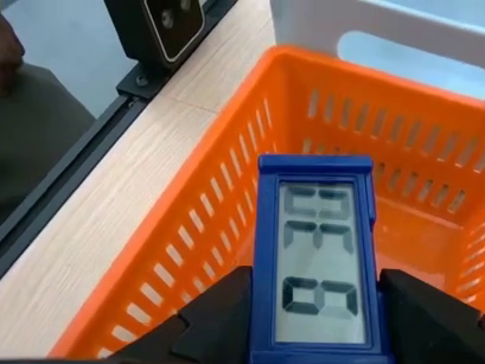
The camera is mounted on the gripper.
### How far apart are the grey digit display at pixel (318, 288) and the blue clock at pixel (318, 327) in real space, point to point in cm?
0.9

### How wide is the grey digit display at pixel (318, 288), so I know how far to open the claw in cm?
2.1

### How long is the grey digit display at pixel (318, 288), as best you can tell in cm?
4.2

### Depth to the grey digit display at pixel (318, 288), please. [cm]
9.4

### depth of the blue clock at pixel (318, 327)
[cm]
8.9

